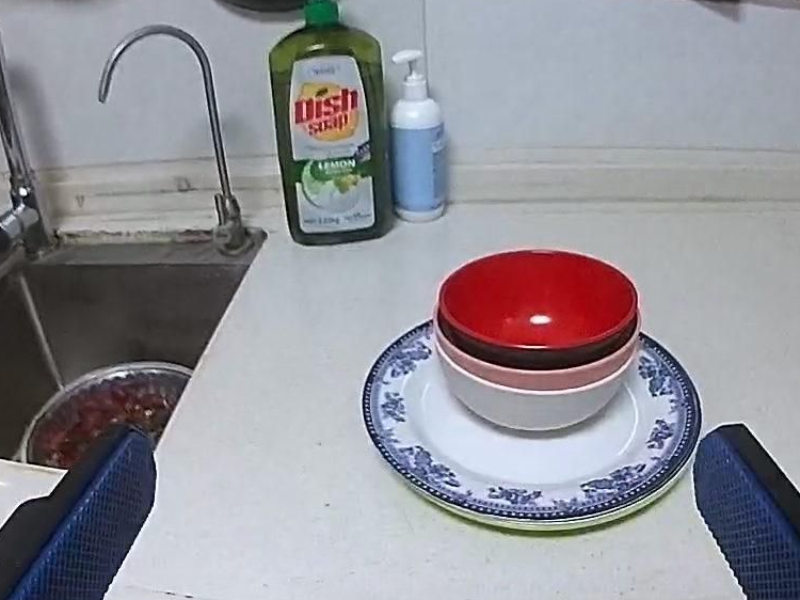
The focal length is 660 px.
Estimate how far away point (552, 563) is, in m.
0.319
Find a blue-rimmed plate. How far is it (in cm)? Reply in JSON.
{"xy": [486, 462], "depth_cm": 37.1}
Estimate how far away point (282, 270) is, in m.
0.626
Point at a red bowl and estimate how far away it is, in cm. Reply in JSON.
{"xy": [537, 302], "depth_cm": 42.7}
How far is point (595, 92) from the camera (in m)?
0.709
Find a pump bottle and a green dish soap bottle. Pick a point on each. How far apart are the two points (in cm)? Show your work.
Pump bottle: pixel (419, 147), depth ≈ 67.0 cm
Green dish soap bottle: pixel (332, 137), depth ≈ 61.5 cm
Gap across the image ≈ 8.3 cm
Depth gap = 67.0 - 61.5 = 5.5 cm
Total distance = √(gap across the image² + depth gap²) = √(8.3² + 5.5²) = 10.0 cm
